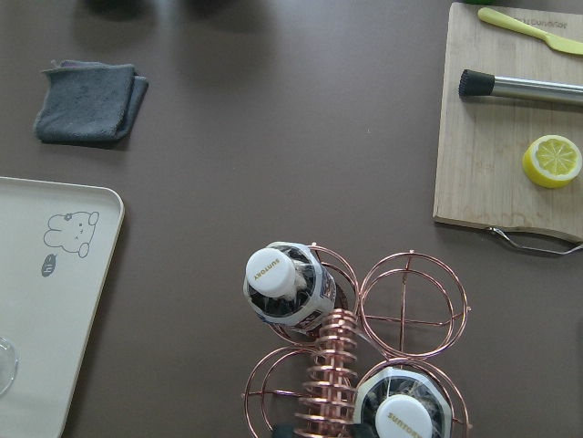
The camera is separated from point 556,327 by 45.7 cm.
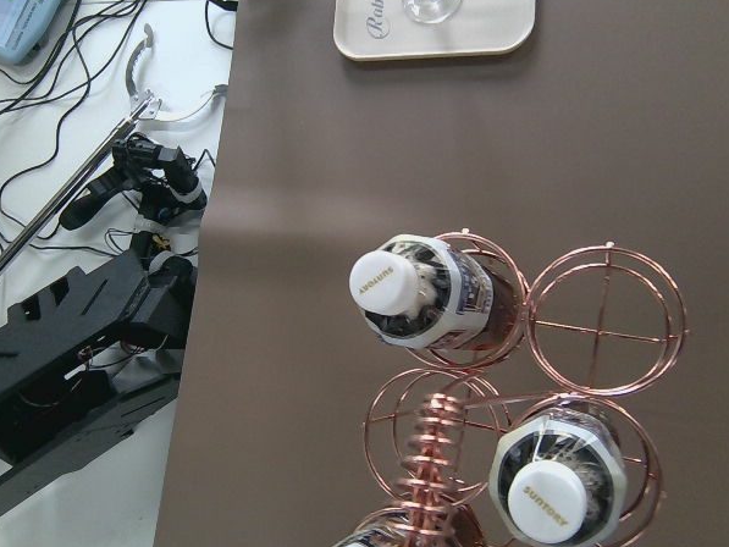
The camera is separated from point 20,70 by 91.2 cm.
